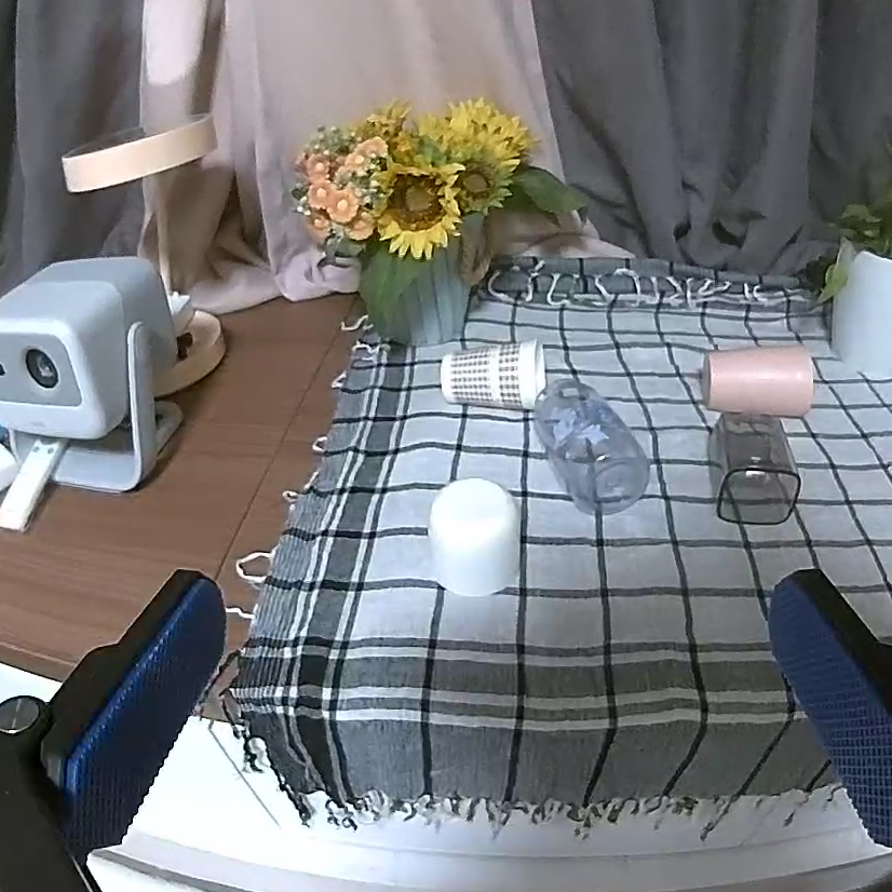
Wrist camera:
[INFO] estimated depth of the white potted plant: 64 cm
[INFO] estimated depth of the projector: 45 cm
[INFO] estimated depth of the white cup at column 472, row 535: 43 cm
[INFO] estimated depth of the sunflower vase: 61 cm
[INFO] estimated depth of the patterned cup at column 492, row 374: 62 cm
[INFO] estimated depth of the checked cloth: 43 cm
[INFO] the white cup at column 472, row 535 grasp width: 6 cm
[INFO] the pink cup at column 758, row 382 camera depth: 61 cm
